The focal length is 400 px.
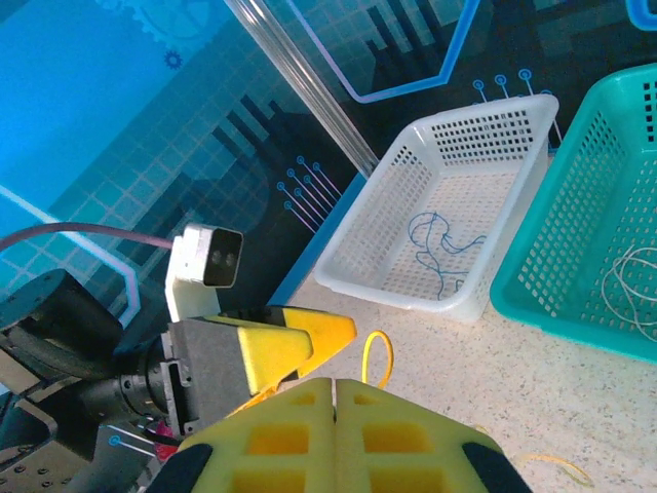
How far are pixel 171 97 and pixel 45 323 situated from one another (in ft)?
1.79

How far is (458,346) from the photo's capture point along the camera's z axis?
0.50 m

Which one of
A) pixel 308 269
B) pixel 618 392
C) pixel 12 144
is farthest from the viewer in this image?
pixel 308 269

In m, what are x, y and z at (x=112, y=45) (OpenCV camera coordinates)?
(-0.341, -0.321, 0.623)

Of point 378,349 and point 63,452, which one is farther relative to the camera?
point 378,349

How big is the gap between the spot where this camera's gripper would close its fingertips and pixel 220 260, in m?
0.21

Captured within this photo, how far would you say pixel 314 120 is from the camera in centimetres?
86.2

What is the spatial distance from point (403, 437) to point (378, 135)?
0.85 metres

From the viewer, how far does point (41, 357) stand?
0.24 metres

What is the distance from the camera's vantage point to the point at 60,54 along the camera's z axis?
58.4 centimetres

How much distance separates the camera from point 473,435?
0.216 feet

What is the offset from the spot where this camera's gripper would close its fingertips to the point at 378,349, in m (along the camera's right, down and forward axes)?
(0.068, 0.107, 0.484)

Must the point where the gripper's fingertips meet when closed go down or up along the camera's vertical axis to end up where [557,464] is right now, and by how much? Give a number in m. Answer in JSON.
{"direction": "down", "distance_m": 0.163}

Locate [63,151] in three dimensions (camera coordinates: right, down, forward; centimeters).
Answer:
(-40.3, -15.0, 60.2)

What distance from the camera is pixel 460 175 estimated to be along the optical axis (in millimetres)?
694

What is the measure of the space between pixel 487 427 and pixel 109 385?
0.36 m

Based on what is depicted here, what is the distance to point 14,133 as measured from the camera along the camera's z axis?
22.25 inches

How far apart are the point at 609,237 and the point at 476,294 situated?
6.57 inches

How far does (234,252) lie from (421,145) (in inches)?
19.92

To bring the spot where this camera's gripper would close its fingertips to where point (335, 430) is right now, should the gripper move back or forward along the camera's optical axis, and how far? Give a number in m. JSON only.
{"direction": "back", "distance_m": 0.025}

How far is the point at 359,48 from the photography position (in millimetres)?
692

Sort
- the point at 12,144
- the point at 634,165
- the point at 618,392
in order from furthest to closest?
the point at 12,144 > the point at 634,165 > the point at 618,392

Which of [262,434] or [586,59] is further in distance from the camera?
[586,59]

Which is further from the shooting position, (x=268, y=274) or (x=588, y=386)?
(x=268, y=274)

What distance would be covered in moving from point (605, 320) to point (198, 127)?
2.201 ft

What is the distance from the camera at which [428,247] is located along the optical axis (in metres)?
0.63

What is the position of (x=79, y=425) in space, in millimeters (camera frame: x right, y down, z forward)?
(-177, 123, 280)
